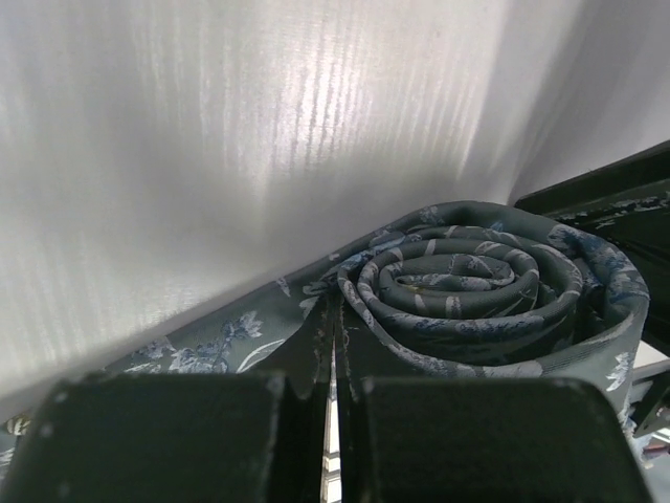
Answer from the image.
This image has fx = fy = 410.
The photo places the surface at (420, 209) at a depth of 14 cm.
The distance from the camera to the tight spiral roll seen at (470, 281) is 13 cm.
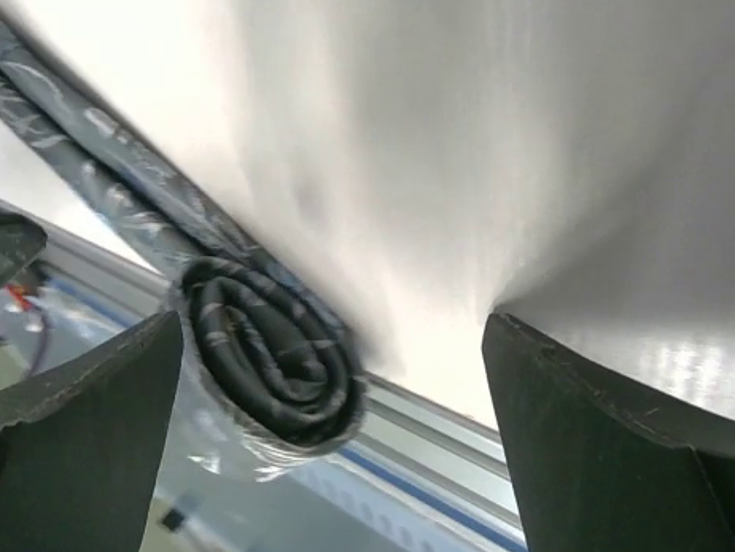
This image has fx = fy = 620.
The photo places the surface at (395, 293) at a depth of 19 cm.
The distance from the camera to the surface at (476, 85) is 13 cm.
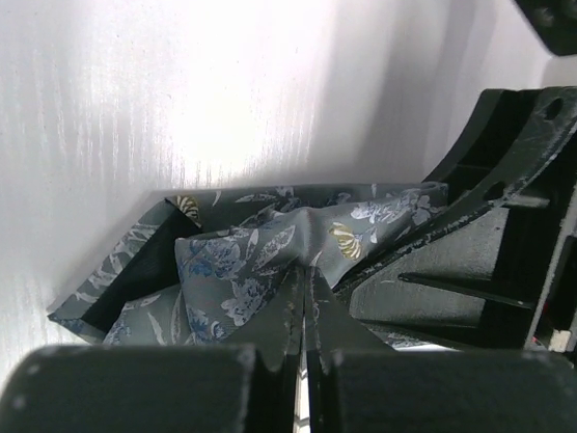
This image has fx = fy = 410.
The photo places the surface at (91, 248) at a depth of 14 cm.
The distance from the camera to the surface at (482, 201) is 13 cm.
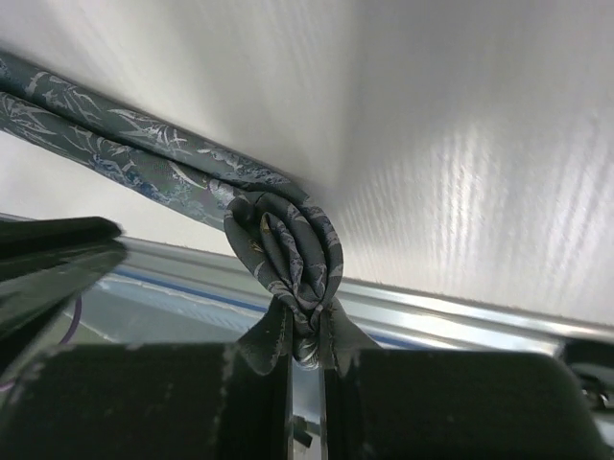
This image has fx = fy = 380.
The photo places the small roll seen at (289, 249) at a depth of 14 cm.
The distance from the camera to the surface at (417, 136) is 12 cm.
